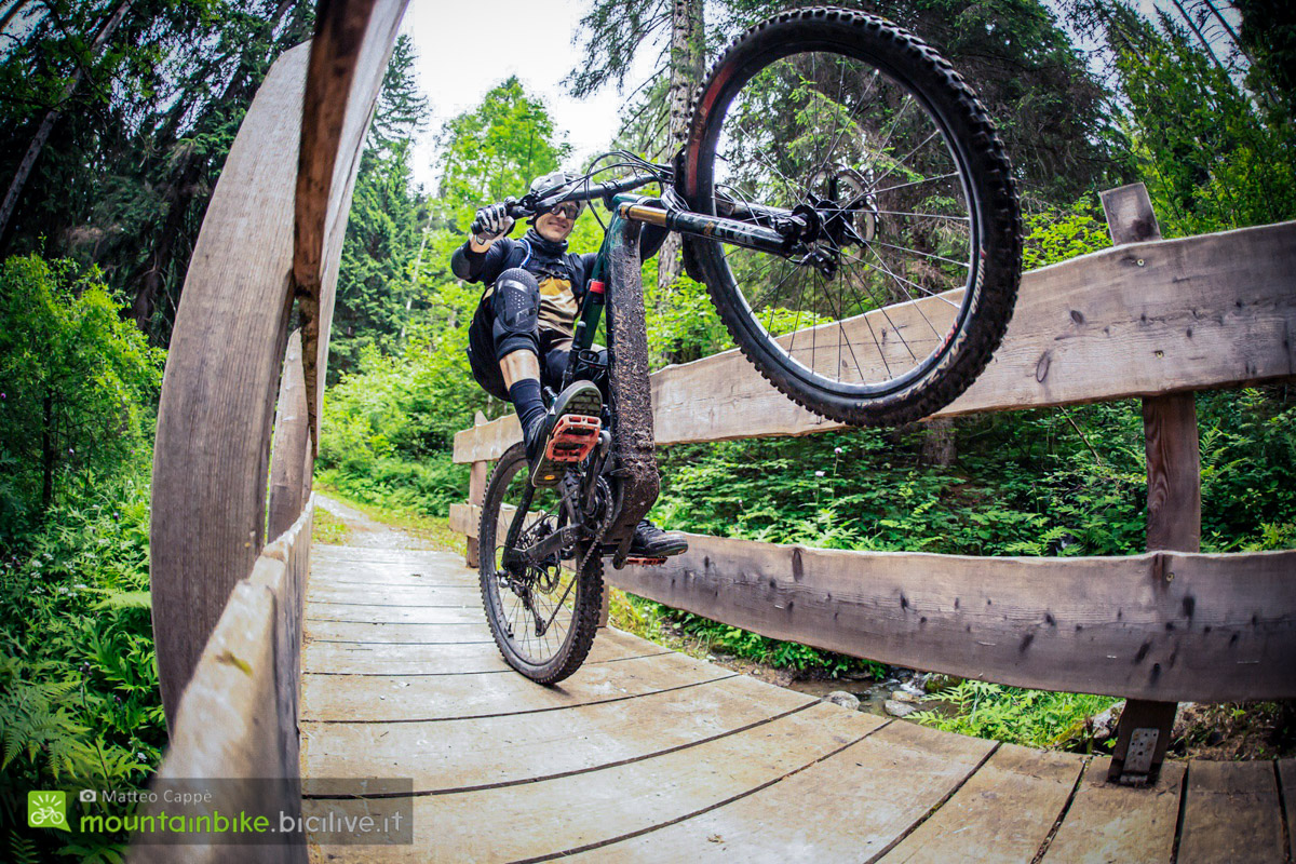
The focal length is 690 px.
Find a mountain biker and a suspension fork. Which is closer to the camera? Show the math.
Mountain biker: pixel (536, 329), depth ≈ 196.0 cm
Suspension fork: pixel (721, 226), depth ≈ 140.1 cm
Depths: 140.1 < 196.0
Closer: suspension fork
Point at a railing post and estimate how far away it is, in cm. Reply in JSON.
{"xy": [1164, 504], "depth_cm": 141.8}
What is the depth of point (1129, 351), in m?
1.397
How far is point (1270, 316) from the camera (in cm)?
128.9
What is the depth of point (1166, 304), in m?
1.371
